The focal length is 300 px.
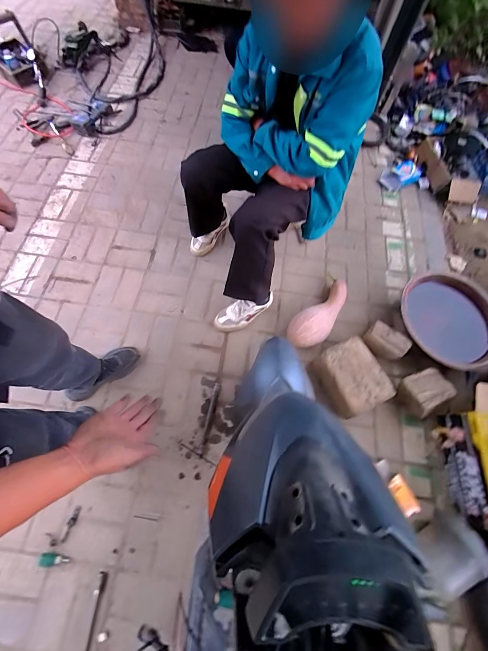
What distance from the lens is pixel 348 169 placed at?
987 millimetres

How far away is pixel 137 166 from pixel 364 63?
46.53 inches

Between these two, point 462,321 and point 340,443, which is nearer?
point 340,443

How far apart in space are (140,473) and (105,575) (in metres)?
0.264

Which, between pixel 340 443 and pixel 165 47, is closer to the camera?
pixel 340 443

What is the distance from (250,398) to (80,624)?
0.801 m

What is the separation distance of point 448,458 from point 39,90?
8.304ft

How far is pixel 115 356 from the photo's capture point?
1154mm

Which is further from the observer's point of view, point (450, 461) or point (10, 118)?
point (10, 118)

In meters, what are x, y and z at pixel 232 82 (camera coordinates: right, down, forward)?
(-0.039, -0.779, 0.848)

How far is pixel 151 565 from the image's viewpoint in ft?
3.415

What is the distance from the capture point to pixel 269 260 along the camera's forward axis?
0.998 meters

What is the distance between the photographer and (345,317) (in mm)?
1312

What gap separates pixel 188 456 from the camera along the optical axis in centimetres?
113.8

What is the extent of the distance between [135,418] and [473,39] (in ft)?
7.914

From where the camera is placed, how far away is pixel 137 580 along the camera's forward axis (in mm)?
1029

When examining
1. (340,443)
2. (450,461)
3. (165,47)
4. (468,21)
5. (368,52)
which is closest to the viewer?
(340,443)

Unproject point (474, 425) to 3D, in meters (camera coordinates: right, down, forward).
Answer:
(0.721, 0.292, 1.028)

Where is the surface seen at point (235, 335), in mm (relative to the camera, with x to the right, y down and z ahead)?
(-39, 18, 1268)

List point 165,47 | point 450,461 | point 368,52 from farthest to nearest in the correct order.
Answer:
point 165,47
point 450,461
point 368,52

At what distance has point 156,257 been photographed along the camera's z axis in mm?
1329

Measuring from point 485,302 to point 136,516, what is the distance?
1479mm

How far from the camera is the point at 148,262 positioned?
131.6 cm
